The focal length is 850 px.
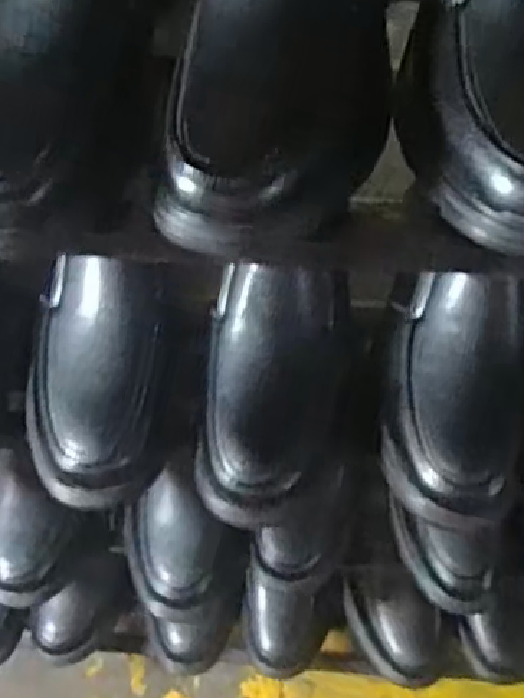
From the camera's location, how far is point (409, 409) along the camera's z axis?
0.539 m

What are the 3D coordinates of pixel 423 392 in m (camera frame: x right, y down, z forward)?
(0.103, 0.027, 0.540)

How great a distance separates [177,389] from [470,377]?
0.190 meters

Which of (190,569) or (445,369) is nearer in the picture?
(445,369)

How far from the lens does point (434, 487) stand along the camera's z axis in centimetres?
52.5

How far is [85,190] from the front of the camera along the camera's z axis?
40.0cm

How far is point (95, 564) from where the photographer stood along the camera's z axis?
37.40 inches

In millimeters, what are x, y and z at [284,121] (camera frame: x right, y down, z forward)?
(10, -100, 363)

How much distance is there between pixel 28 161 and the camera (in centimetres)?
35.3

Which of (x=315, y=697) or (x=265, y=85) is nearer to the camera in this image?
(x=265, y=85)

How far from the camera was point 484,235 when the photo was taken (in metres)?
0.369

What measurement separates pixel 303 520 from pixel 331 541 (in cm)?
4.5

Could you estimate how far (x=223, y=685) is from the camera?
1251 millimetres

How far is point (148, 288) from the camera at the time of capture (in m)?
0.560

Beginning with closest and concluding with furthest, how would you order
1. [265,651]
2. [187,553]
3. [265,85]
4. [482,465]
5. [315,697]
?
[265,85]
[482,465]
[187,553]
[265,651]
[315,697]

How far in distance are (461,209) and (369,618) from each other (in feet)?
2.177

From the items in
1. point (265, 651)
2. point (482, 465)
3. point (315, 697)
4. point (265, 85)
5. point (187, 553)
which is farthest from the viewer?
point (315, 697)

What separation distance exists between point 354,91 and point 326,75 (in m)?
0.018

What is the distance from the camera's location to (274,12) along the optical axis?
1.216 feet

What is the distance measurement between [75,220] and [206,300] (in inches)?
7.35

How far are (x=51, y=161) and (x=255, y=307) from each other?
0.212m

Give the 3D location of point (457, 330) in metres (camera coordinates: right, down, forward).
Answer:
(0.126, -0.013, 0.545)
